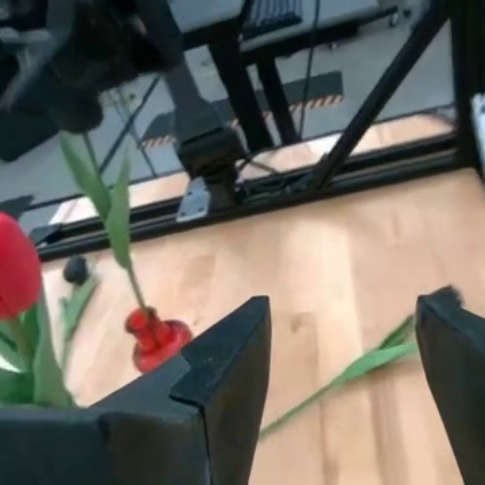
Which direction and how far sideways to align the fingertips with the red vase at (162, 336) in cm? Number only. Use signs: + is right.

-13.8

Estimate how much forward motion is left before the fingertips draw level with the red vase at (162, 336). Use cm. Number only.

24.7

